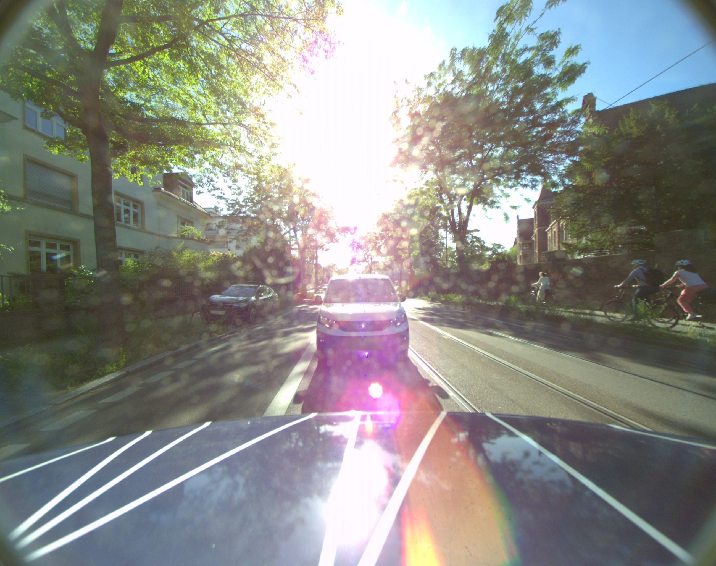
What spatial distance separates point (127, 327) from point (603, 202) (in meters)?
22.1

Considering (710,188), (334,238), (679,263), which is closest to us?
(679,263)

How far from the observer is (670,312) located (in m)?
6.46

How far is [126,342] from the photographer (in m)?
5.79

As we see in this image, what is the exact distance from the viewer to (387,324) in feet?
14.4

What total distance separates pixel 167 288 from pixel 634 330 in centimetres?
1874

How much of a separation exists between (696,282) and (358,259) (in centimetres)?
6717

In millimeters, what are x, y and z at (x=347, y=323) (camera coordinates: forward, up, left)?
(4413, -661, 214)

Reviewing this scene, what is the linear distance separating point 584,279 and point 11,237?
23.7 m

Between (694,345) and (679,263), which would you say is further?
(679,263)

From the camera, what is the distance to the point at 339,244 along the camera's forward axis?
38.7 meters

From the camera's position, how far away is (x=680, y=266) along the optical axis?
305 inches

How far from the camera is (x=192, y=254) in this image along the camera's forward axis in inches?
765

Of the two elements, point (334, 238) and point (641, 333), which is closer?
point (641, 333)

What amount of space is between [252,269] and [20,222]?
54.1ft

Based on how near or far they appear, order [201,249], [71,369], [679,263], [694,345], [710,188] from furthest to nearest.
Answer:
1. [201,249]
2. [710,188]
3. [679,263]
4. [694,345]
5. [71,369]

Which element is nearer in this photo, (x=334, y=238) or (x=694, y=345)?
(x=694, y=345)

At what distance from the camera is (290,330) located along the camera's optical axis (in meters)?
9.49

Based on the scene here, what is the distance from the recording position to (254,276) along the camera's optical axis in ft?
87.4

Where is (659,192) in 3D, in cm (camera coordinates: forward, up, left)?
(1099, 406, -1313)

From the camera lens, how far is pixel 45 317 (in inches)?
270

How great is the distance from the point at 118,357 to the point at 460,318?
11.4m

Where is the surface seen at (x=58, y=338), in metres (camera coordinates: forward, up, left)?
(7.14, -1.49, 8.53)
